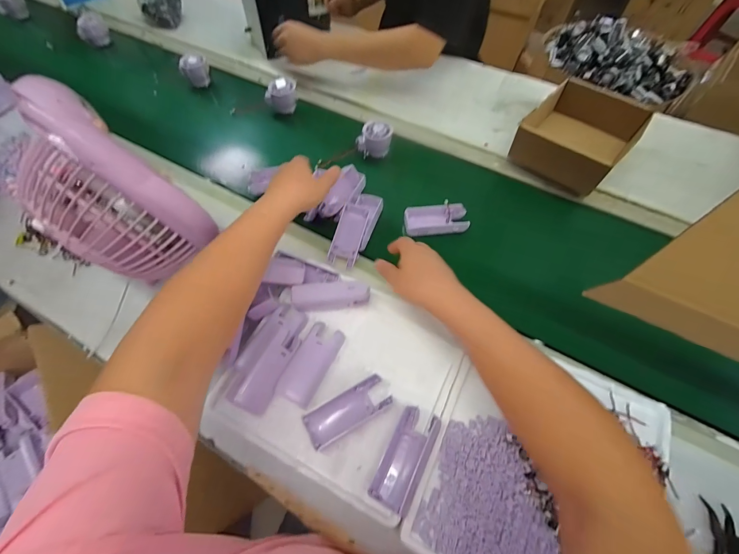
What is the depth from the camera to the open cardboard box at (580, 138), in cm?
63.6
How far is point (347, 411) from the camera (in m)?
0.400
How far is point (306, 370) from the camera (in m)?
0.421
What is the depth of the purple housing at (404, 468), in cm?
37.9
